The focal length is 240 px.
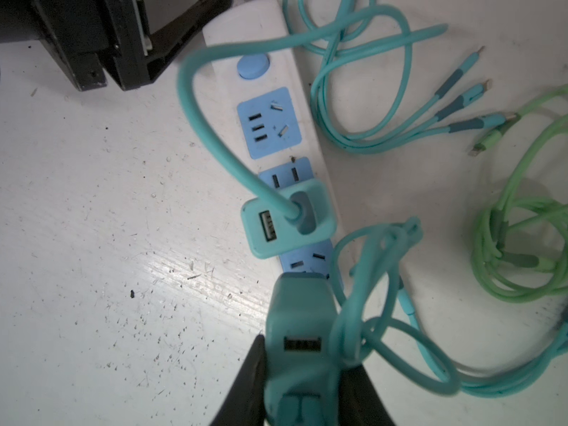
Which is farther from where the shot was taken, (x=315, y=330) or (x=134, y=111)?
(x=134, y=111)

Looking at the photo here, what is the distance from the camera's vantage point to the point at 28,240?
21.5cm

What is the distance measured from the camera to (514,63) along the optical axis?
147mm

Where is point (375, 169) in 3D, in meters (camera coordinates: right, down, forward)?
(0.065, -0.029, 0.166)

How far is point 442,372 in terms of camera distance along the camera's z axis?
0.162m

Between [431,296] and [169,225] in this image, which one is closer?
[431,296]

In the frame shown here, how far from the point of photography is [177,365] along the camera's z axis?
0.200m

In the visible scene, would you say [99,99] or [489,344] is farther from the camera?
[99,99]

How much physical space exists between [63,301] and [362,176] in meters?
0.259

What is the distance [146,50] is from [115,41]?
0.047ft

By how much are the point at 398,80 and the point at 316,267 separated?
0.133m

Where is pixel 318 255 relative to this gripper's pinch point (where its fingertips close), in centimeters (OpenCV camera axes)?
(1.5, -2.5, 4.7)

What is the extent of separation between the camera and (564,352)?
0.150 metres

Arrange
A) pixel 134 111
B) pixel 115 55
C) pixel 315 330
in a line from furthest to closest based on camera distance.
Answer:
pixel 134 111 > pixel 115 55 > pixel 315 330

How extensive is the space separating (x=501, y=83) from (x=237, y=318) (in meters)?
0.245

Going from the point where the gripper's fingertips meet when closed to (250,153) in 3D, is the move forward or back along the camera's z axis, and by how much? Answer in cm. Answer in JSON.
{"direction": "forward", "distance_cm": 5.5}

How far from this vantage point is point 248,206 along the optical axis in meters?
0.104

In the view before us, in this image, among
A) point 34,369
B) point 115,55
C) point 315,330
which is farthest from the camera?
point 34,369

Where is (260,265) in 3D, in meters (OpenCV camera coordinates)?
(-0.017, 0.037, 0.184)

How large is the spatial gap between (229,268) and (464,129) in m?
0.190

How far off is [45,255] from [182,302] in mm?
122

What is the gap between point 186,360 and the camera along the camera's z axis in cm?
19.8

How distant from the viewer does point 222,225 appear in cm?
18.7

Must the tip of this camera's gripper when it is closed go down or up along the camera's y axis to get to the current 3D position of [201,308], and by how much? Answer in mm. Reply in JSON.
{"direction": "down", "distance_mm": 21}

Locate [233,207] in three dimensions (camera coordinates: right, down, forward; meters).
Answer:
(-0.038, -0.004, 0.184)

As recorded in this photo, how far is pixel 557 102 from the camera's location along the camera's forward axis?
144mm

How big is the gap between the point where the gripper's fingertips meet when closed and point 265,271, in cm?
9.1
